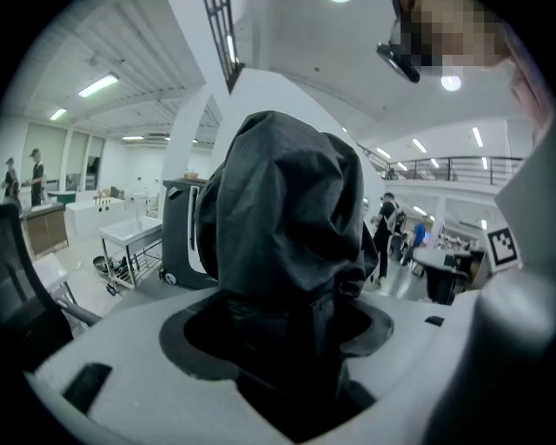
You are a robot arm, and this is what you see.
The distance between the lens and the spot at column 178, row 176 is 1.3 meters.
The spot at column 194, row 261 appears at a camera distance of 1.1 meters.
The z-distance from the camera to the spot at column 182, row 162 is 1.3 meters.
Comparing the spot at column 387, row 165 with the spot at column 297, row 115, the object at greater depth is the spot at column 387, row 165.
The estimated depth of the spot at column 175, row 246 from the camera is 1.0 meters.
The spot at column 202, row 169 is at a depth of 4.0 meters.
